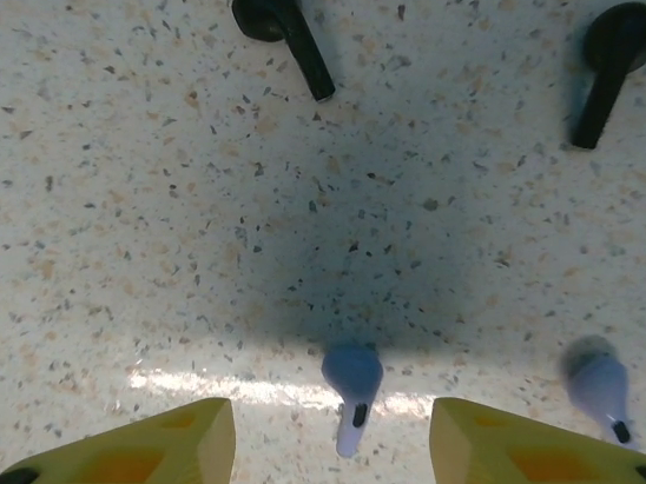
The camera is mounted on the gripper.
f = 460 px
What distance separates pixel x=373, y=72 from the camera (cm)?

Roughly 11.6 centimeters

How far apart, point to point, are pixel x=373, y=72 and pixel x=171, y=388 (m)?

Roughly 0.103 meters

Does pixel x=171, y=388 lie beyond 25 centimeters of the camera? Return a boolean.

False

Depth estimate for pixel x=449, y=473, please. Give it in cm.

Roughly 8.0 centimeters

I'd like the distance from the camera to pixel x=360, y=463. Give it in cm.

Roughly 13.2 centimeters

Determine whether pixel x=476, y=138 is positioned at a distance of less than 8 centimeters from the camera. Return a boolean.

False

